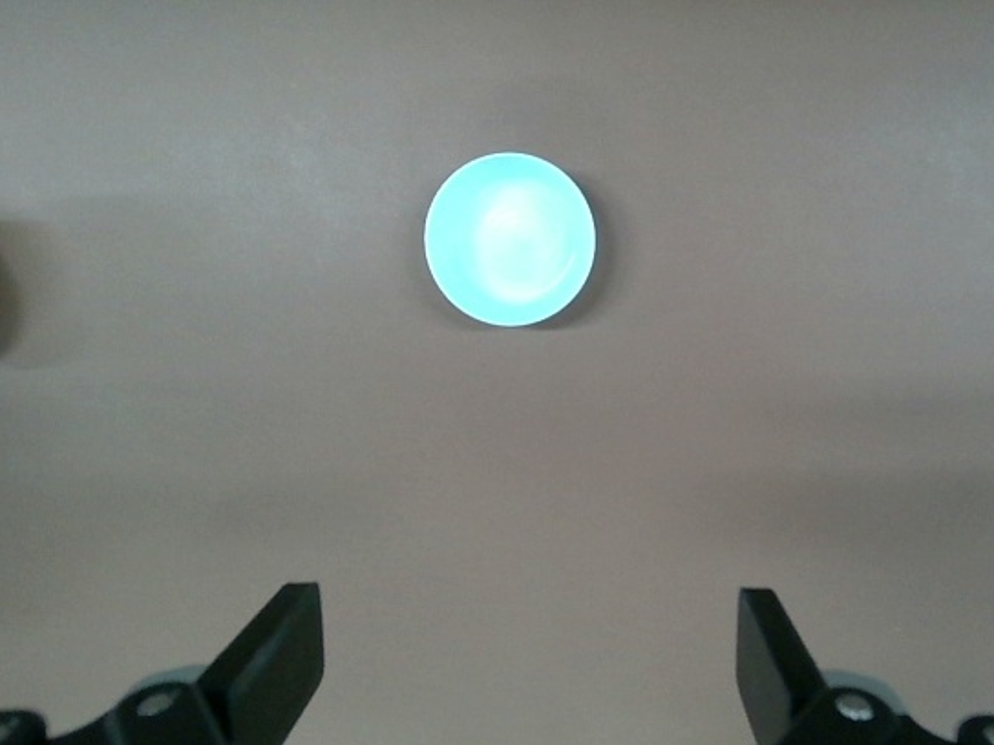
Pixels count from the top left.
width across the blue bowl at pixel 510,240 ... 12.3 centimetres.
